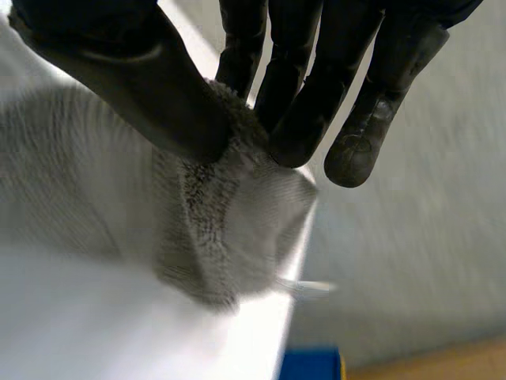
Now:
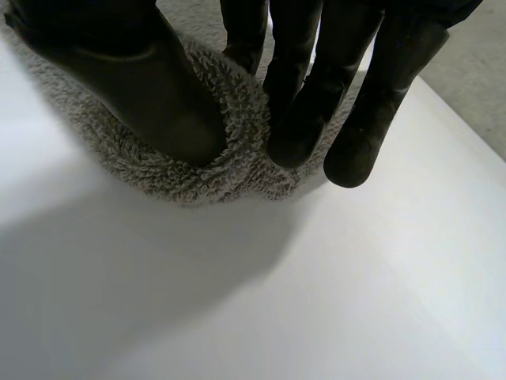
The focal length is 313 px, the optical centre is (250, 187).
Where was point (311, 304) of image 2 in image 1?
out of view
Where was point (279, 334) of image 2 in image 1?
out of view
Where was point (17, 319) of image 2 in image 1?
out of view
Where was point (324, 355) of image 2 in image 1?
out of view
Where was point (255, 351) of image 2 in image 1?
out of view
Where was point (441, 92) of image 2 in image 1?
[210, 40]
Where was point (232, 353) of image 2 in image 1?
out of view
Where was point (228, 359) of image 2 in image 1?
out of view
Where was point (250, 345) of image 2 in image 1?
out of view
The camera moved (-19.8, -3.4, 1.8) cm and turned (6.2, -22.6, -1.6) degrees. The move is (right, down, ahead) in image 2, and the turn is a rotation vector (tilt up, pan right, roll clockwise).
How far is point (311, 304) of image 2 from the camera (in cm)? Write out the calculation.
Match in image 1: out of view, so can't triangulate
Estimated depth ≈ 15.7 cm
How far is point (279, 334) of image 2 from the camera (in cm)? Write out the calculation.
Match in image 1: out of view, so can't triangulate
Estimated depth ≈ 14.3 cm
